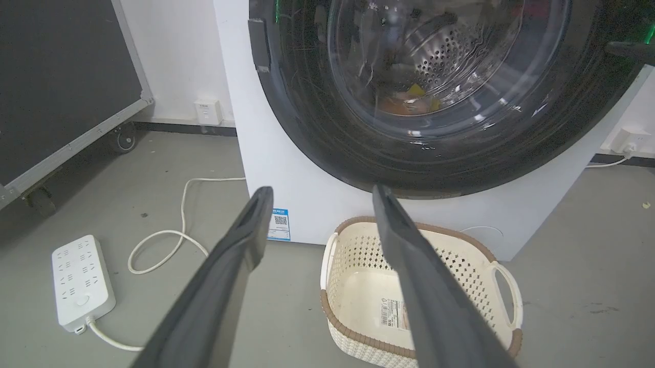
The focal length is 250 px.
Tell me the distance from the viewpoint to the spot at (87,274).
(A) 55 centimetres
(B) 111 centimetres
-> A
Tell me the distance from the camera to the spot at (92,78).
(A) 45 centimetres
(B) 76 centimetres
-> B
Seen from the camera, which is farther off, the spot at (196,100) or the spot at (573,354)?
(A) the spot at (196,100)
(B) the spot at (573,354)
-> A
